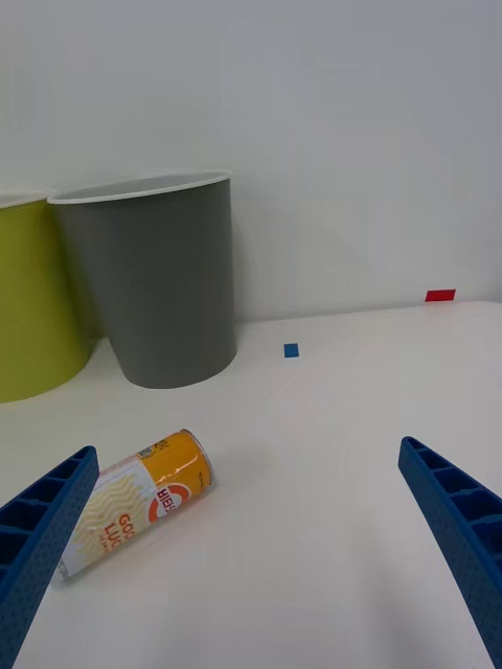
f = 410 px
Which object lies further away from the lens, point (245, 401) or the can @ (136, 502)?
point (245, 401)
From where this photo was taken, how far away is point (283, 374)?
approximately 50.4 centimetres
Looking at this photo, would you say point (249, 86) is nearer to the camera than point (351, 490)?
nope
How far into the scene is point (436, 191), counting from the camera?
approximately 56.2 centimetres
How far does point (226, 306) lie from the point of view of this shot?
approximately 50.7 centimetres
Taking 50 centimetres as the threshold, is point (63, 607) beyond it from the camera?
nope
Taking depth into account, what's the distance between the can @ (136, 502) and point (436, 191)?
approximately 53.8 centimetres
